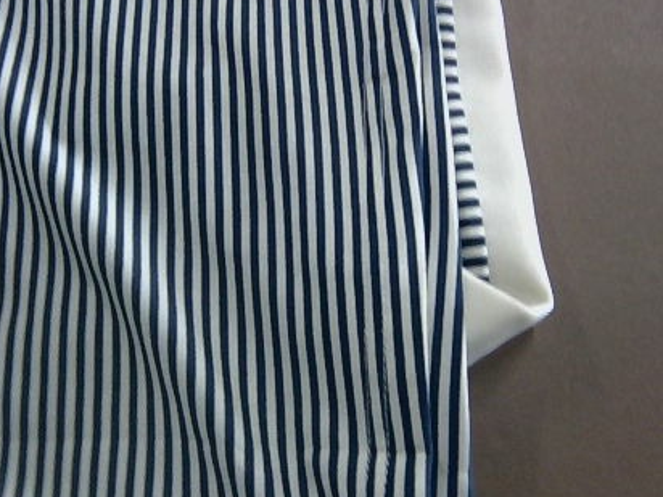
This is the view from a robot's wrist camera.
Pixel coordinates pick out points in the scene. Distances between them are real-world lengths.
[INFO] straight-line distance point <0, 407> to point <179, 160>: 10 centimeters
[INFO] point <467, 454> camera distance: 24 centimeters
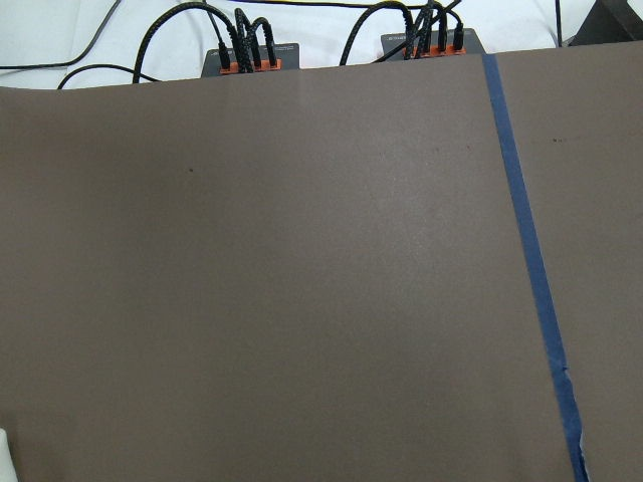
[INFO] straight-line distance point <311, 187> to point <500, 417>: 18 centimeters
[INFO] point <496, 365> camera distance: 26 centimeters
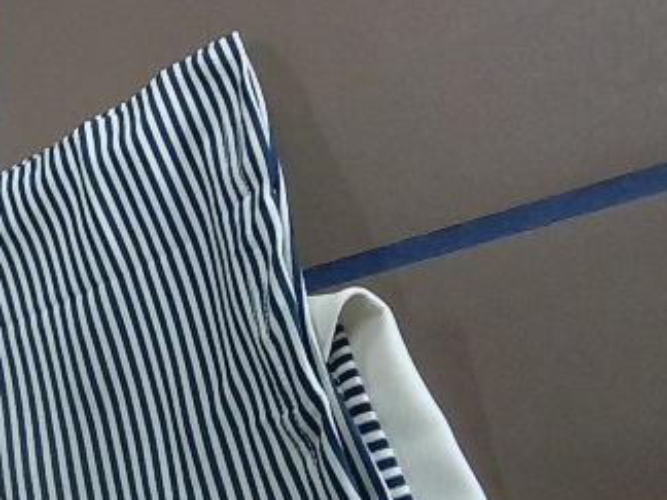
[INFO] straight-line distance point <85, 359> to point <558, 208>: 20 centimeters
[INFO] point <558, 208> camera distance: 35 centimeters
